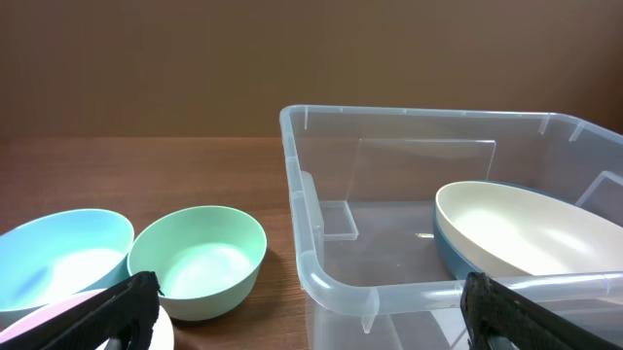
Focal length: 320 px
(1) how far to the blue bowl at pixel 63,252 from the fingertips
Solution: 33.5 cm
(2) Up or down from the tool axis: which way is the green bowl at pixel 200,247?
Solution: down
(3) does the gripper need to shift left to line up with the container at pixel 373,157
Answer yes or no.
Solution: no
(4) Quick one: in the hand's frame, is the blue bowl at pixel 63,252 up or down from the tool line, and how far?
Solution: down: 13.5 cm
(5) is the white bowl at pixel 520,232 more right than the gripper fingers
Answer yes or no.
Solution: yes
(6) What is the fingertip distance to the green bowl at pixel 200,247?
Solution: 27.5 cm
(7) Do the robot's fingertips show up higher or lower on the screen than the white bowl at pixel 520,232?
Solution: lower
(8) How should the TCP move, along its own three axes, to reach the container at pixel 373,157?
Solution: right: 7.7 cm, down: 8.3 cm, forward: 30.0 cm
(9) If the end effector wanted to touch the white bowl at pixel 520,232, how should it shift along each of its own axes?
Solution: right: 24.0 cm, down: 14.5 cm, forward: 22.5 cm
